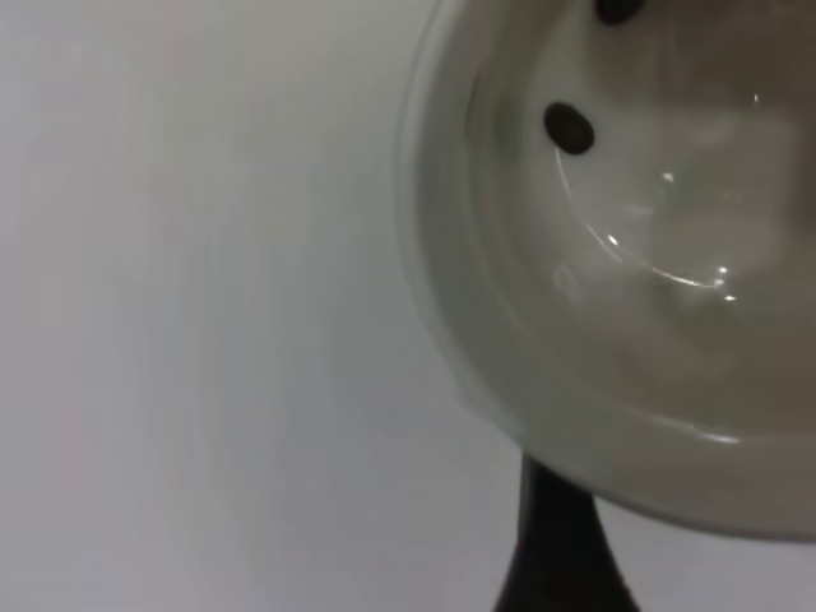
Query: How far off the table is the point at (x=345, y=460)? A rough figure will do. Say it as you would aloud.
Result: zero millimetres
